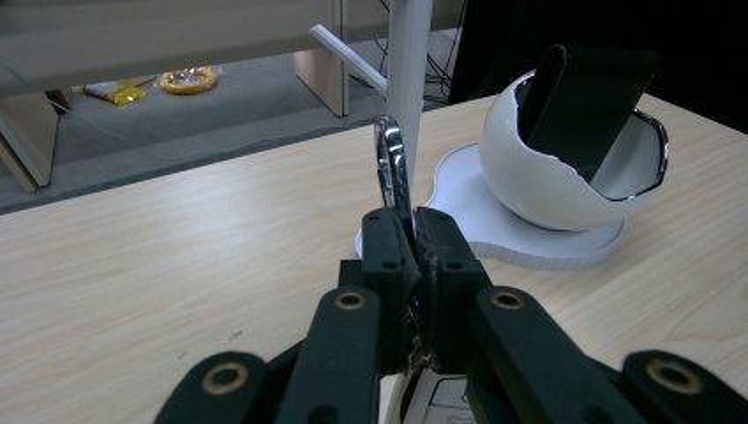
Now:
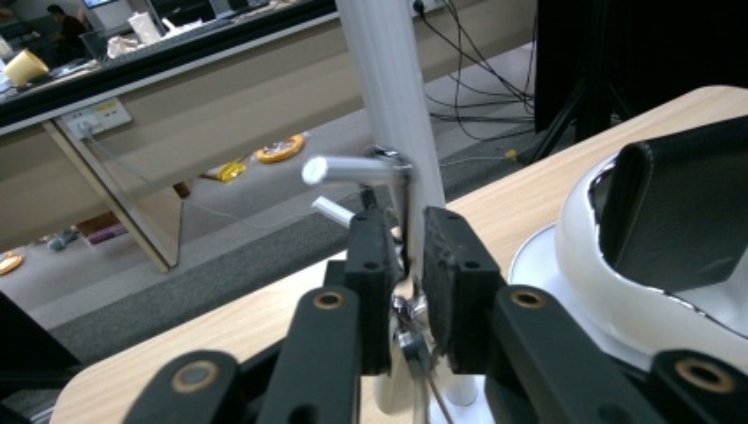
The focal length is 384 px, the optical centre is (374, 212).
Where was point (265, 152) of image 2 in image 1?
[170, 81]
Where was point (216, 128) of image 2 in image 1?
[119, 34]
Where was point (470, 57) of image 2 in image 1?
hidden
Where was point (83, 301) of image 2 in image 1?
out of view
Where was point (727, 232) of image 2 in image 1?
[597, 141]
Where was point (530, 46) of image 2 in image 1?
[454, 33]
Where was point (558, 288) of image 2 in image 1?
[473, 186]
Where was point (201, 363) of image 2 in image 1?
on the gripper
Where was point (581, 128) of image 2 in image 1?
hidden
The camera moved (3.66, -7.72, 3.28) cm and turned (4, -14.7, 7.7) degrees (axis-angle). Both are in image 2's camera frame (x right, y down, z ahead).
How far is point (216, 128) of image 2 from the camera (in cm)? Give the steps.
In image 1: (119, 34)
Lens distortion: small
Corrected for the turn = (119, 34) rotated by (-4, 14.7, -7.7) degrees = (231, 109)
Shift in y = 109 − 128 = -19 px
Pixels from centre = 109 − 212 = -103 px
Depth = (focal length × move down − pixels from centre × move ahead) ÷ shift = (384 × (-7.72) − (-103) × 3.28) ÷ (-19) = (-2964.48 − (-337.84)) ÷ (-19) = -2626.64 ÷ (-19) = 138.2 cm
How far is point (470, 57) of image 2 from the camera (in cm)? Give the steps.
In image 1: hidden, so can't triangulate
Depth ≈ 171.2 cm
